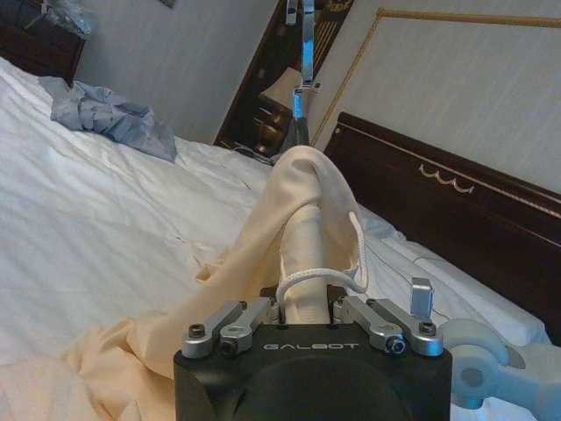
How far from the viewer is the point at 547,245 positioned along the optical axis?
1.532m

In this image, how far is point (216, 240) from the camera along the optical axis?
2.640ft

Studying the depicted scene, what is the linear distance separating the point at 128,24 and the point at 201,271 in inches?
130.18

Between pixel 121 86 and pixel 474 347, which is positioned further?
pixel 121 86

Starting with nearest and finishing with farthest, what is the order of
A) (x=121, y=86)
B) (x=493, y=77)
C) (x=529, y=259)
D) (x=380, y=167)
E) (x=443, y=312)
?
1. (x=443, y=312)
2. (x=529, y=259)
3. (x=493, y=77)
4. (x=380, y=167)
5. (x=121, y=86)

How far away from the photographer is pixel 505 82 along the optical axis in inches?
72.64

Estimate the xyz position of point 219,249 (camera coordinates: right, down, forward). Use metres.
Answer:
(-0.140, 0.076, 0.769)

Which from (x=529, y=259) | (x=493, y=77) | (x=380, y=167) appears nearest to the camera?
(x=529, y=259)

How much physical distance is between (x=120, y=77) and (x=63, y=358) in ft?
11.499

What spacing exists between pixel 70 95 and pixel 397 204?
5.718 feet

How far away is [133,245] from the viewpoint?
589 mm

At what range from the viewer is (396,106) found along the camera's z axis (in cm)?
231.5

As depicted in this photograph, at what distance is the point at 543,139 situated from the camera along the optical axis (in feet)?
5.464

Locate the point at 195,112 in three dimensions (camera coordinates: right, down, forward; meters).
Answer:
(-0.943, -1.121, 3.758)

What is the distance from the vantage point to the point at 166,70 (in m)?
3.415

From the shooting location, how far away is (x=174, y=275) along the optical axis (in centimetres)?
56.9

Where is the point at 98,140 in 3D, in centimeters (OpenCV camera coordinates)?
(-53.2, -21.6, 99.4)

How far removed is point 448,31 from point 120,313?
2.482 metres

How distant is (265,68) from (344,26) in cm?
115.8

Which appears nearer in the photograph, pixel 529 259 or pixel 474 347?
pixel 474 347

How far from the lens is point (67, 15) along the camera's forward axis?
2.439 meters

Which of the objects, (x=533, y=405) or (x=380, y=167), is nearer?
(x=533, y=405)

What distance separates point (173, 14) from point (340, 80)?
1768mm
